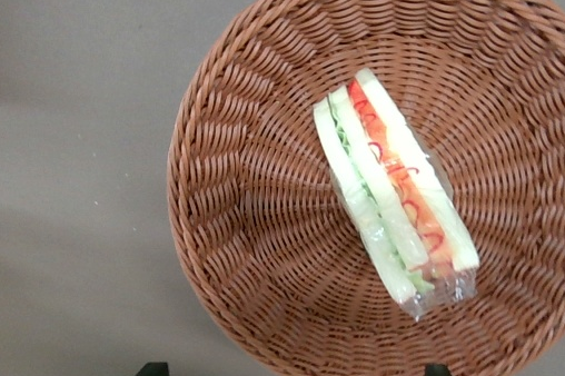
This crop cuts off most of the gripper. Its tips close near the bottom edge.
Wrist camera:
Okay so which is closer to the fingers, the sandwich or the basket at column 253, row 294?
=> the sandwich
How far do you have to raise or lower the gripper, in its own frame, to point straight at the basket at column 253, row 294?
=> 0.020 m down
